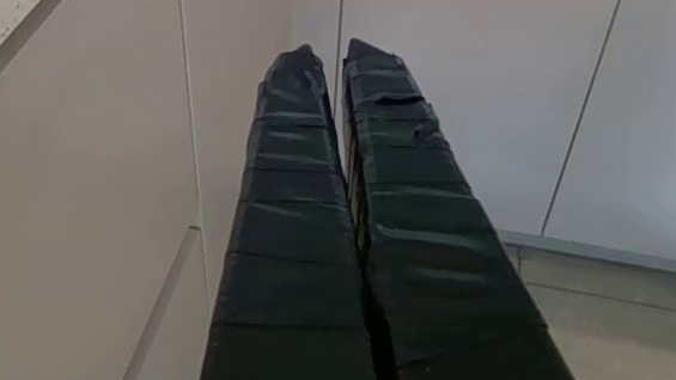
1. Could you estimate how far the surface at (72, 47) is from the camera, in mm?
380 millimetres.
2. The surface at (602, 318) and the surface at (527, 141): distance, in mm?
312 millimetres.
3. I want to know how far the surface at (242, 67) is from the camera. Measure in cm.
75.6 centimetres.
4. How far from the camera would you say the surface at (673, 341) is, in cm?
118.5 centimetres.
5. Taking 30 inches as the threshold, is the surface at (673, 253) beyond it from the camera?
Yep.
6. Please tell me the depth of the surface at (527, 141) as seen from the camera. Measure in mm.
1062 millimetres.
